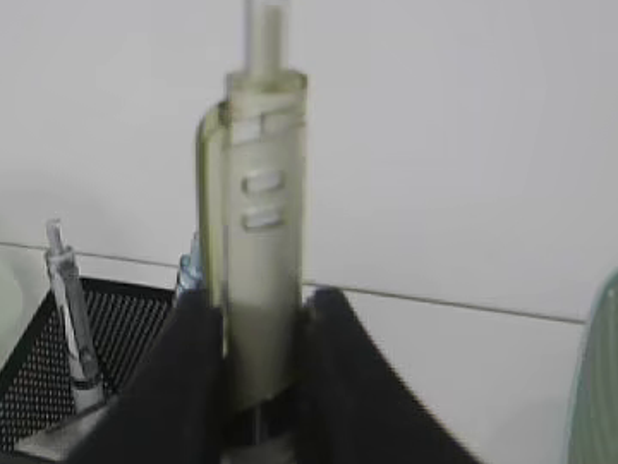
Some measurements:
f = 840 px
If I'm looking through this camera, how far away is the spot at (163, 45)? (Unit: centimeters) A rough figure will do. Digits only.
63
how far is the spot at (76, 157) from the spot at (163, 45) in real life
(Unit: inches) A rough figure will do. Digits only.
5
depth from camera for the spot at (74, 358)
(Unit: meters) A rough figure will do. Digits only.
0.34
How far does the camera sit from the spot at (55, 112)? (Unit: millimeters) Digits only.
596
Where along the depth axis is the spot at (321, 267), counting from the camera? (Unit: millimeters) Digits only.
460
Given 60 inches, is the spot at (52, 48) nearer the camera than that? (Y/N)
Y.
